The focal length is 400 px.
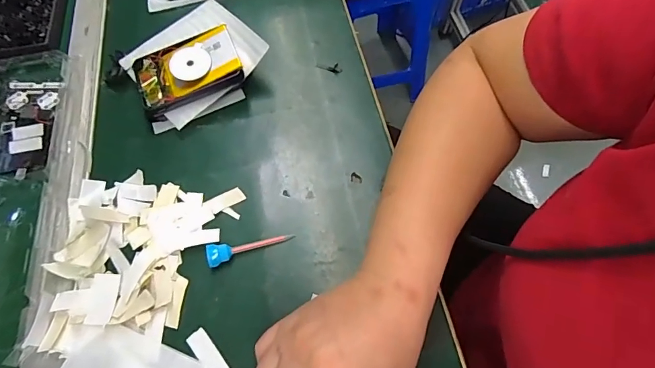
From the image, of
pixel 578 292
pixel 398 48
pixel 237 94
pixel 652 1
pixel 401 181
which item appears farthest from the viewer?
pixel 398 48

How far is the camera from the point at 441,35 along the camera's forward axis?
1439 mm

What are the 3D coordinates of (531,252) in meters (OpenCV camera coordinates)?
(0.126, 0.042, 0.258)

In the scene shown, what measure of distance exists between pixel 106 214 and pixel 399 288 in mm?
260

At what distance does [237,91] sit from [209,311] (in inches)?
8.80

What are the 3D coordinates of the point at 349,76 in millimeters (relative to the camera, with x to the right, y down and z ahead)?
(23, -118, 437)

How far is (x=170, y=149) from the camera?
395mm

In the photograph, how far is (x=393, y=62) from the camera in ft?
4.775

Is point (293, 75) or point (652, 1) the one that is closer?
point (652, 1)

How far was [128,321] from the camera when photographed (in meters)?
0.315

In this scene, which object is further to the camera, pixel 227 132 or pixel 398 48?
pixel 398 48

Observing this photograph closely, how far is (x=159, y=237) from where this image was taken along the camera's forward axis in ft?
1.139

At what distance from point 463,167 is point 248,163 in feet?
0.651

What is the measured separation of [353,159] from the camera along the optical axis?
1.288 ft

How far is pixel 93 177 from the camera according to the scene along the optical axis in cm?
38.1

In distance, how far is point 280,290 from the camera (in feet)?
1.099

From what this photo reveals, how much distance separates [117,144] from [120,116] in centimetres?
3.6

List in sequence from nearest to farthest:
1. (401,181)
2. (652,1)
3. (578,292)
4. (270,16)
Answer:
1. (652,1)
2. (578,292)
3. (401,181)
4. (270,16)

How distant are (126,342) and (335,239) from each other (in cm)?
18.4

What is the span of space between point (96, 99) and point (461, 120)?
37.7 centimetres

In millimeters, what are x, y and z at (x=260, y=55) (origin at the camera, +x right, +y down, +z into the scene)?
(-70, -133, 405)

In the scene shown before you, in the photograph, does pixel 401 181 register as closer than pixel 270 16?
Yes

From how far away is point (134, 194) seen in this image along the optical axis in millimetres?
367
